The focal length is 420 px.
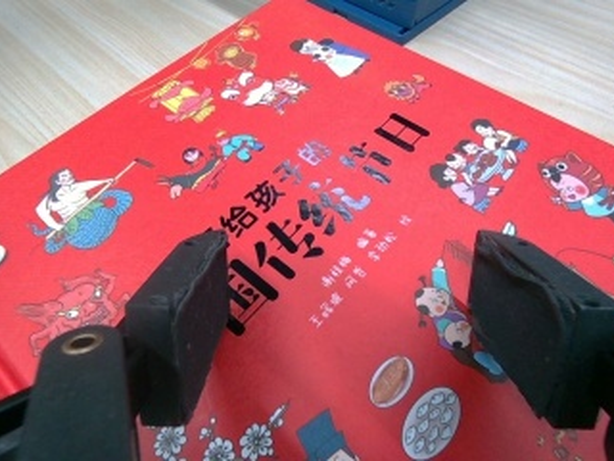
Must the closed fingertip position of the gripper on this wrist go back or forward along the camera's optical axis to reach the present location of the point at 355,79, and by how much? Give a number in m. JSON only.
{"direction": "forward", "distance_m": 0.040}

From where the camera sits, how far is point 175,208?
125 mm

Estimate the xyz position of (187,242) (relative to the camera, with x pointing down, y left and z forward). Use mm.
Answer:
(3, 25, 87)

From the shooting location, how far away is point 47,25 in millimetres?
238

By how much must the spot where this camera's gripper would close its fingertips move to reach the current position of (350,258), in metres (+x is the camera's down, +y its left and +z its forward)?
(0.001, -0.002, 0.002)

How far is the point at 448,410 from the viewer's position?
3.66 inches

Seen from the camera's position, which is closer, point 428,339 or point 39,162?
point 428,339

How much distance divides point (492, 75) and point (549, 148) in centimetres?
9.7

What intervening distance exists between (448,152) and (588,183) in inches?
1.67

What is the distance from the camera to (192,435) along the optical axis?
0.303ft

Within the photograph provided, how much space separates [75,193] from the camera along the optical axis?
0.426 feet

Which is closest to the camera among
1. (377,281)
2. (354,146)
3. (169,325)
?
(169,325)

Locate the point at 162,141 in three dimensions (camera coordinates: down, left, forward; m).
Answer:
(-0.030, 0.048, 0.140)

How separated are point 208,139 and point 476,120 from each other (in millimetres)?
91

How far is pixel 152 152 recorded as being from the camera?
13.7 cm

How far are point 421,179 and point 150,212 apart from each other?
0.082m

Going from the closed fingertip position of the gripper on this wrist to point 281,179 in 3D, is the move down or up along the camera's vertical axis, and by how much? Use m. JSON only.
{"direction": "up", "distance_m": 0.022}

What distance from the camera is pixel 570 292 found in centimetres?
6.4

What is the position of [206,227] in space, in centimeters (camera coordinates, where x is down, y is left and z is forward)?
(-0.1, 2.9, 12.1)

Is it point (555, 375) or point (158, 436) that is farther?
point (158, 436)

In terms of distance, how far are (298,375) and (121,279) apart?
0.055 m

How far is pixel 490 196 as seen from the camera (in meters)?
0.123

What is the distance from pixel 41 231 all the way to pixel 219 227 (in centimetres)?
5.3

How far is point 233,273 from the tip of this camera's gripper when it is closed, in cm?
3.1

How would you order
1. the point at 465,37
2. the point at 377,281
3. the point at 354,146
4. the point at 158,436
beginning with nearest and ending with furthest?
the point at 158,436, the point at 377,281, the point at 354,146, the point at 465,37

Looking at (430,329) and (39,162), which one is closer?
(430,329)

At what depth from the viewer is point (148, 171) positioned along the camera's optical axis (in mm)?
133
